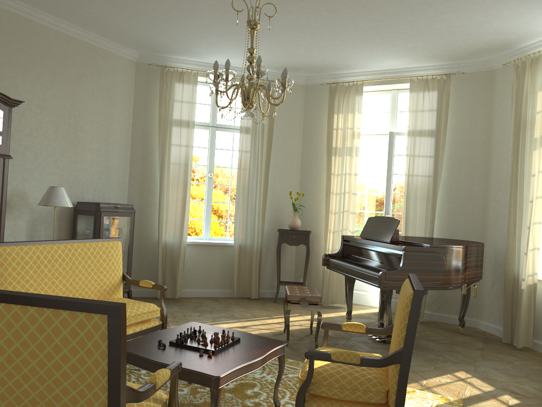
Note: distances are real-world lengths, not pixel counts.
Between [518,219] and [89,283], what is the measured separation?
189 inches

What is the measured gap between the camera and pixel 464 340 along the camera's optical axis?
5663 mm

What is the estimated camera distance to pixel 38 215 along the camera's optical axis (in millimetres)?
5728

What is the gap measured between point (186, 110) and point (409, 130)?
3.29 meters

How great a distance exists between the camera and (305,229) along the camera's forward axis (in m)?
7.64

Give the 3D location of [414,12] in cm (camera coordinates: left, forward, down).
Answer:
(-151, 496, -201)

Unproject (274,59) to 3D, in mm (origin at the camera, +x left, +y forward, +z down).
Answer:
(-50, 6820, -2088)

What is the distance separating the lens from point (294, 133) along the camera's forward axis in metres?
7.68

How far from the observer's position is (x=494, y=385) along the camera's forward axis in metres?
4.20

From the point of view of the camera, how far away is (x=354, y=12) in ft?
16.6

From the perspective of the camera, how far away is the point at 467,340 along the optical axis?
5.67 m

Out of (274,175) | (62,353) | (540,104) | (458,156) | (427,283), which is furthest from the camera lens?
(274,175)

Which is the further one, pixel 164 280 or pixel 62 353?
pixel 164 280

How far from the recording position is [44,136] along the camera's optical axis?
575cm

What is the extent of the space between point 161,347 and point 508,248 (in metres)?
4.39

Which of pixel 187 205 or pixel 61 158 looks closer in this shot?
pixel 61 158

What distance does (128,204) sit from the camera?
6.31m

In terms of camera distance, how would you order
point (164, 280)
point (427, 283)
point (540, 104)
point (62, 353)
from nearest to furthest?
1. point (62, 353)
2. point (427, 283)
3. point (540, 104)
4. point (164, 280)

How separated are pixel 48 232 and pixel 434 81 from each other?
552cm

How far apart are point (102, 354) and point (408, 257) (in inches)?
139

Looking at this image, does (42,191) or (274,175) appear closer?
(42,191)

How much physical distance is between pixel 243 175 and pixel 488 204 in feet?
11.6

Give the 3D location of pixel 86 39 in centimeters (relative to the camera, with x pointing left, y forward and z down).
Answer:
(243, 618, -216)
